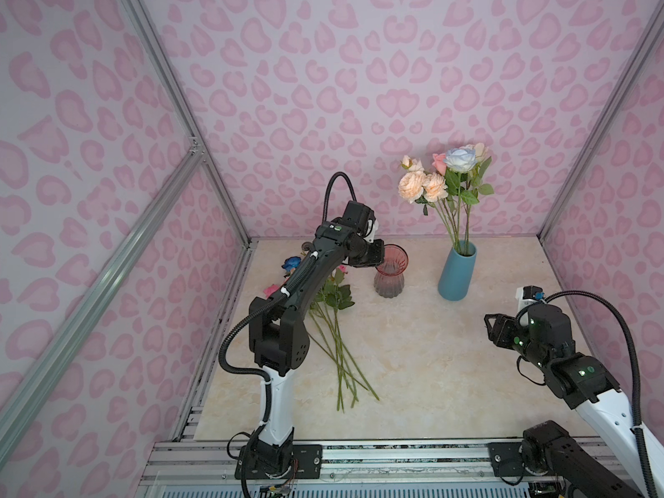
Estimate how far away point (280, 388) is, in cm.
58.2
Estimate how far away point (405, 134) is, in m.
0.957
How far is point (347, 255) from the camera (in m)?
0.676
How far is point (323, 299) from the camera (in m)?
1.025
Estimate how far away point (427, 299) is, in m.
1.058
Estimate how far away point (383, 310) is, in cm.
102.4
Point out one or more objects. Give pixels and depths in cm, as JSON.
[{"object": "teal ceramic vase", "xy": [454, 284], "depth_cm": 103.4}, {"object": "pale blue rose stem", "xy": [460, 161], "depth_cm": 73.2}]
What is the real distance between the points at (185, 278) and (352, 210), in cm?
56.4
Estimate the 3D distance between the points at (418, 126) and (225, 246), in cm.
79.1
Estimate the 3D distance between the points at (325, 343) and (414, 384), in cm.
28.5
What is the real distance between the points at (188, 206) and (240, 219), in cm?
26.3
